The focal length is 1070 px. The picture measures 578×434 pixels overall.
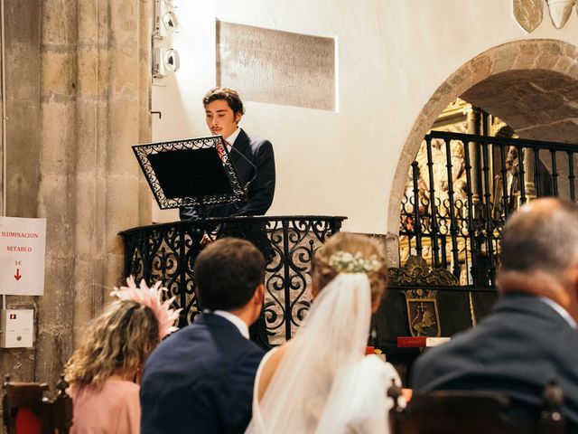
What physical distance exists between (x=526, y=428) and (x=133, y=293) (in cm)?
235

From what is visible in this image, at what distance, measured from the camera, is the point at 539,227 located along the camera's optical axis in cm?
240

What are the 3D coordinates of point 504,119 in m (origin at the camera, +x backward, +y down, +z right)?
(-11.61, -1.06, 2.35)

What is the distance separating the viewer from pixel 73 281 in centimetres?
727

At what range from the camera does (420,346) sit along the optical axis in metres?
8.34

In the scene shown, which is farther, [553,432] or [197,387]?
[197,387]

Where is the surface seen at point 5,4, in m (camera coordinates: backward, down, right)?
(-7.51, -1.50, -1.99)

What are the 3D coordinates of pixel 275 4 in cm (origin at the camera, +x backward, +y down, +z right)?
(-862, -172, -11)

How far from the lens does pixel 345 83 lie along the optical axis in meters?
8.91

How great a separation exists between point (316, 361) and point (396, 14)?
6603mm

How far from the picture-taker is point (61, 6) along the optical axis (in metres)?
7.52

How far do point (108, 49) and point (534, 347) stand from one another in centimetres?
576

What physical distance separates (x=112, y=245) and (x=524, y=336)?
5.36m

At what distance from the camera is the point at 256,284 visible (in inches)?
134

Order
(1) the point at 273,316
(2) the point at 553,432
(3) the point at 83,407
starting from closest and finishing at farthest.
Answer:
(2) the point at 553,432
(3) the point at 83,407
(1) the point at 273,316

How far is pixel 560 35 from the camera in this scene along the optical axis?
33.7 ft

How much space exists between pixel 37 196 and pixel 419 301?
331 cm

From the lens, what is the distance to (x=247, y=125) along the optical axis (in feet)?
27.3

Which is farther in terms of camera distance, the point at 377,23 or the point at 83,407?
the point at 377,23

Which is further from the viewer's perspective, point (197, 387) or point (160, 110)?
point (160, 110)

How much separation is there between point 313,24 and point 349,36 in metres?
0.37

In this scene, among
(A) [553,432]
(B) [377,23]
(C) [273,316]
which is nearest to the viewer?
(A) [553,432]

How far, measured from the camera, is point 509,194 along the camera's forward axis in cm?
1224
